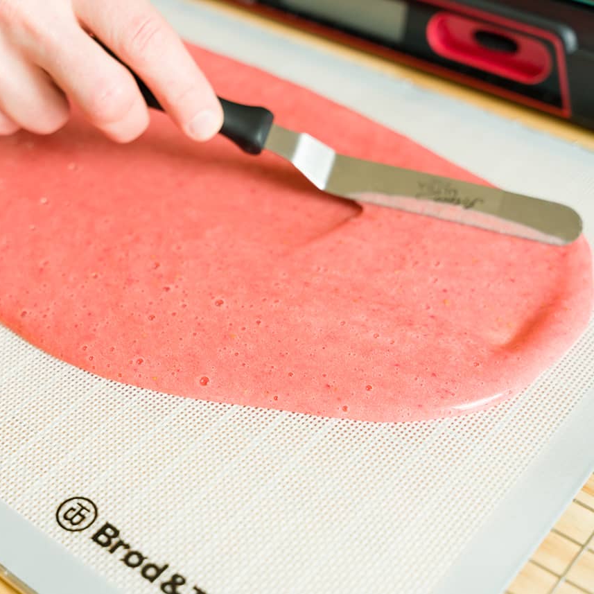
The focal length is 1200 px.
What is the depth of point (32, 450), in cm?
38.9
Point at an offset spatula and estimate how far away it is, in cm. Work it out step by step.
Location: (393, 179)
Edges: (107, 49), (576, 236)
Apparent size = √((576 - 107)² + (236 - 49)²) = 505 px
Real size ≈ 19.0 cm
Depth = focal length · real size / apparent size = 1200 · 19.0 / 505 = 45.1 cm
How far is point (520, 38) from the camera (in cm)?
50.0
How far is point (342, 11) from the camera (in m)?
0.56
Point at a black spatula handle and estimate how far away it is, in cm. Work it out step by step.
Location: (233, 121)
Edges: (95, 40), (267, 135)
Apparent size = √((267 - 95)² + (135 - 40)²) = 196 px
Real size ≈ 7.5 cm
Depth = focal length · real size / apparent size = 1200 · 7.5 / 196 = 45.9 cm
